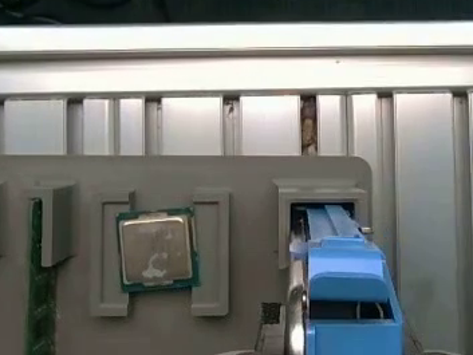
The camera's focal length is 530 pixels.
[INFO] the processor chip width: 1.4 inches
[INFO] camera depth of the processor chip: 9.8 inches
